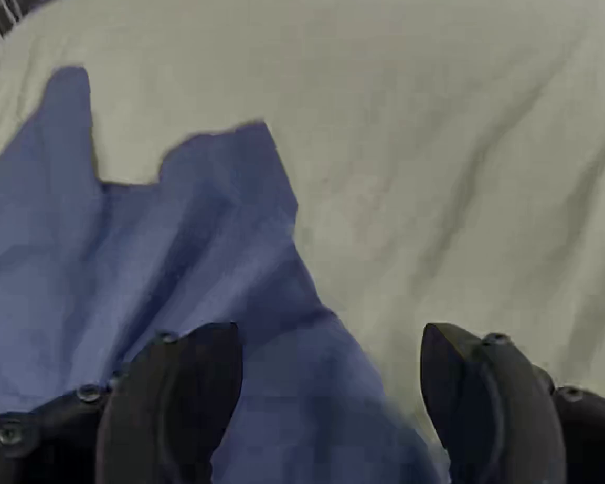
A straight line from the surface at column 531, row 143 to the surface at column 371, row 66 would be fourteen centimetres long.
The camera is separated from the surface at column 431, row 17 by twenty-four centimetres.
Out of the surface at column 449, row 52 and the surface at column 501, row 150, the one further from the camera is the surface at column 449, row 52.
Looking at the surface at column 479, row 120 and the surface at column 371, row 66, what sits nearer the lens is the surface at column 479, row 120.
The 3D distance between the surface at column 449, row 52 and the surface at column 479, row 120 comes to nine centimetres.
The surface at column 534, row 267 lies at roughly fourteen centimetres from the camera.
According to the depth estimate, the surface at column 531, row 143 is sixteen centimetres from the camera.
